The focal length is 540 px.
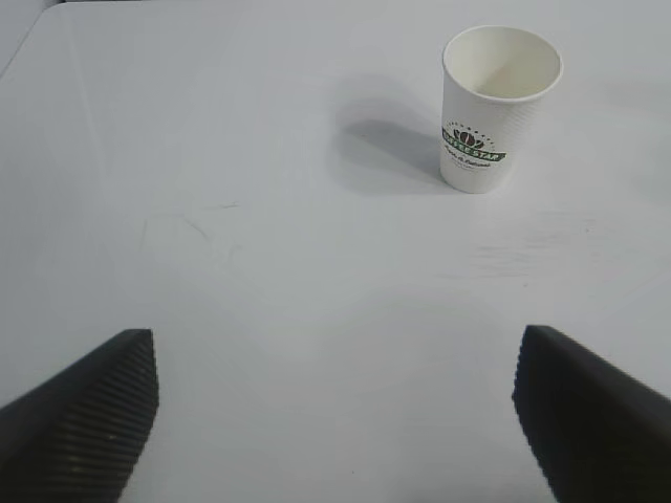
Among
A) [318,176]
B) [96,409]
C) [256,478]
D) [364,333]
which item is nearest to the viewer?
[96,409]

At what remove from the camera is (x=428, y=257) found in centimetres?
44.5

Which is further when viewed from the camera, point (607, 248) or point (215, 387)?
point (607, 248)

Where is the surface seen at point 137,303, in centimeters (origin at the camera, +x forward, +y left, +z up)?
(42.7, 16.0, -5.2)

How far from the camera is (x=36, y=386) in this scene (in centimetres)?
39.1

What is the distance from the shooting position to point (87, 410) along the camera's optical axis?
0.091 m

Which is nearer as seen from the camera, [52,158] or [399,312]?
[399,312]

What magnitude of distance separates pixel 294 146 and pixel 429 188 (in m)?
0.136

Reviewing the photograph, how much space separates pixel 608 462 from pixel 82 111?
582 millimetres

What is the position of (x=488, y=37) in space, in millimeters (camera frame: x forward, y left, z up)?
(434, -117, 160)

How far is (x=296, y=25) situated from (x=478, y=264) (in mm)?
367

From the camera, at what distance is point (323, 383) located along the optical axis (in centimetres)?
38.7

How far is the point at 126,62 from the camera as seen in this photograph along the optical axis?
23.54 inches

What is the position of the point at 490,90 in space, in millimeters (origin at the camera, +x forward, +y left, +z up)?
(469, -128, 127)

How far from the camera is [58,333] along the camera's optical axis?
414mm

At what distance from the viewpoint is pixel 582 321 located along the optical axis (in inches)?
16.12

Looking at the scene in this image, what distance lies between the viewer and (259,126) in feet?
1.762

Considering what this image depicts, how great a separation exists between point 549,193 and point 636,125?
0.427 feet

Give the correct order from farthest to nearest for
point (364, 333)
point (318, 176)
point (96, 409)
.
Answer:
point (318, 176)
point (364, 333)
point (96, 409)

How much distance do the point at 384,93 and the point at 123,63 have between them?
0.289 metres

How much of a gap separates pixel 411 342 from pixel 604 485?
318mm

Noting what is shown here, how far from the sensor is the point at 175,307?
1.393 feet

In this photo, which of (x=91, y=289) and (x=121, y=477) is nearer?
(x=121, y=477)
